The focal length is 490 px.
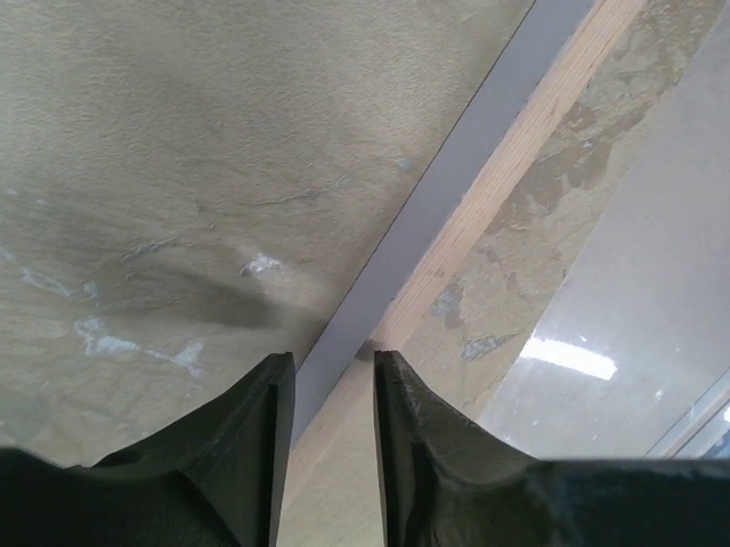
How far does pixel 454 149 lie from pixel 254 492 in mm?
106

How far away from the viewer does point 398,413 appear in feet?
0.33

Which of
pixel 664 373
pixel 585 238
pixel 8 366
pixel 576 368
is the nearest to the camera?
pixel 8 366

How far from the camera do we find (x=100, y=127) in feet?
0.36

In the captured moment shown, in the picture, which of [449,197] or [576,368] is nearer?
[449,197]

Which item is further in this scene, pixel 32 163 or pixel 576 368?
pixel 576 368

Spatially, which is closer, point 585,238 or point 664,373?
point 585,238

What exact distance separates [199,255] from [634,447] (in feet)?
1.12

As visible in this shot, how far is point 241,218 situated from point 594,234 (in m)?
0.14

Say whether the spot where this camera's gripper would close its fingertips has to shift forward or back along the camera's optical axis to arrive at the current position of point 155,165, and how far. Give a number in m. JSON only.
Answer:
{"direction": "back", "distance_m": 0.030}

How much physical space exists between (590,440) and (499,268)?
18.5 cm

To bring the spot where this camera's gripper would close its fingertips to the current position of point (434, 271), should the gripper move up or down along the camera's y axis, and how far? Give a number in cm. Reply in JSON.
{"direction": "up", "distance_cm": 2.7}

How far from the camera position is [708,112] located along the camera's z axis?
18.9cm

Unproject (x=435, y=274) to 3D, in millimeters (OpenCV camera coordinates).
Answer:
(23, 0, 160)

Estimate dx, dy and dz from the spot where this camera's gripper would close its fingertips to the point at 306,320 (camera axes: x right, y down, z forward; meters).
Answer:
(-0.011, -0.011, 0.015)

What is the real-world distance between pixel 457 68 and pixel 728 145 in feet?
0.47

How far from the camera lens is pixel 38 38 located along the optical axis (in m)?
0.10

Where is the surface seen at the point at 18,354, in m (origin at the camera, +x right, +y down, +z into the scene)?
(-0.093, 0.022, 0.129)

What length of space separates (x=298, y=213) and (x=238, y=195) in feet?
0.06

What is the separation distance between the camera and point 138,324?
138mm

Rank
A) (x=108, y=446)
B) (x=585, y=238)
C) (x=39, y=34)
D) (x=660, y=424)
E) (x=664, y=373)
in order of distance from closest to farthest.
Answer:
1. (x=39, y=34)
2. (x=108, y=446)
3. (x=585, y=238)
4. (x=664, y=373)
5. (x=660, y=424)

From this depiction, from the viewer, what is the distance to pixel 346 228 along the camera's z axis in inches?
5.89

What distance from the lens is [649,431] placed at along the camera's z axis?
0.34 meters

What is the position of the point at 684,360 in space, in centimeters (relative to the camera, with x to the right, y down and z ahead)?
(19.8, 5.4, 30.1)

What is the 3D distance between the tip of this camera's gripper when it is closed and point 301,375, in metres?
0.03

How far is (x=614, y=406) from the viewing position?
0.966ft

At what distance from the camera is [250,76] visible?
0.382ft
